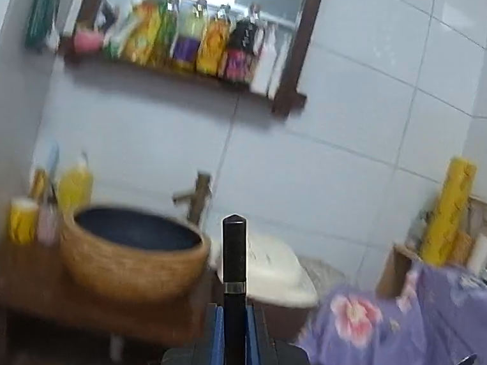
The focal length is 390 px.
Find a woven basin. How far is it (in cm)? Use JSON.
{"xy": [126, 254], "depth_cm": 78.3}
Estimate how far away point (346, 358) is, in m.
0.838
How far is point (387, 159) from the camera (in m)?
1.279
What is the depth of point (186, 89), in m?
1.129
